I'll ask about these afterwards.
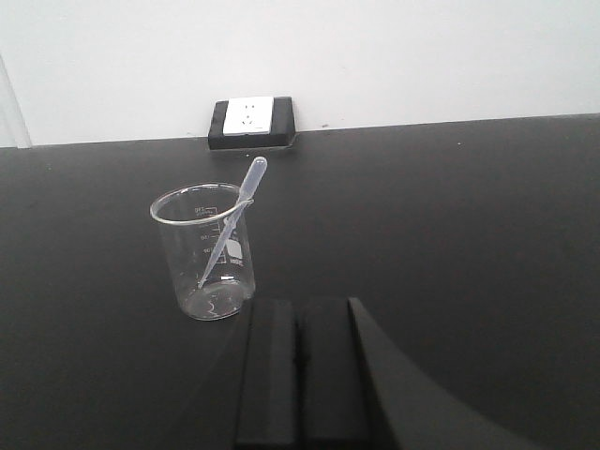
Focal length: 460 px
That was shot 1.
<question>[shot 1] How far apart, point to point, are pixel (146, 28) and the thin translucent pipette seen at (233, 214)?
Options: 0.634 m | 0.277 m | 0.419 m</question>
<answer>0.634 m</answer>
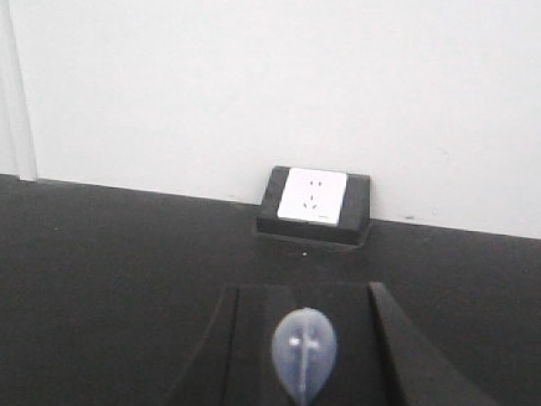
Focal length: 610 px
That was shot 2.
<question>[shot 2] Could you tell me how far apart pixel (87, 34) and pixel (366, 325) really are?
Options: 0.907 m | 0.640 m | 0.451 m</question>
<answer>0.907 m</answer>
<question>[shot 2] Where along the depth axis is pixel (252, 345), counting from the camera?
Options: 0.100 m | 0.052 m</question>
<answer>0.100 m</answer>
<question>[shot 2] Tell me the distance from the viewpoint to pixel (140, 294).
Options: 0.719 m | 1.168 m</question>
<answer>0.719 m</answer>
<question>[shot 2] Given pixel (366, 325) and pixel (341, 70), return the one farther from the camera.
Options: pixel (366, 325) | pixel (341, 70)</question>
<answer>pixel (341, 70)</answer>
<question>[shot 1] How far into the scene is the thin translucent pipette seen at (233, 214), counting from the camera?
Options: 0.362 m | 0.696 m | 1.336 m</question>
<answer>0.362 m</answer>
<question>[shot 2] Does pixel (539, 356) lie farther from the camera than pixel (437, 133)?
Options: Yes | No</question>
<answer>No</answer>
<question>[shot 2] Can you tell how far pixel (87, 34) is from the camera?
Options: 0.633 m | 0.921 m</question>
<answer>0.921 m</answer>
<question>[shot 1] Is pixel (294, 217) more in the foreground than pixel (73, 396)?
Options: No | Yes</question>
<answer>No</answer>
